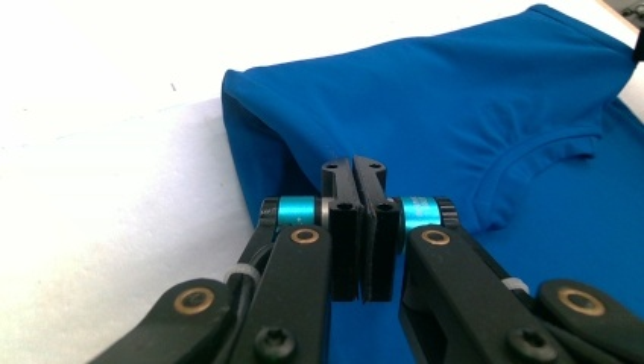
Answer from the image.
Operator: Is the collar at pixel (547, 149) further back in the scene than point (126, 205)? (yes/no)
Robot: yes
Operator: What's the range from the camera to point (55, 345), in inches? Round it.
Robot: 4 inches
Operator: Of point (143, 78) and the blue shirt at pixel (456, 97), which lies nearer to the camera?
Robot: point (143, 78)
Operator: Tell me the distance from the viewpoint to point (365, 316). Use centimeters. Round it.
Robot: 12 centimeters
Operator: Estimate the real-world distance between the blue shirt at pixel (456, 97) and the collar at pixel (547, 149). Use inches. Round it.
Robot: 3 inches
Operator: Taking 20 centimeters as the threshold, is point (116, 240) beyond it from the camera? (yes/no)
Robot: no
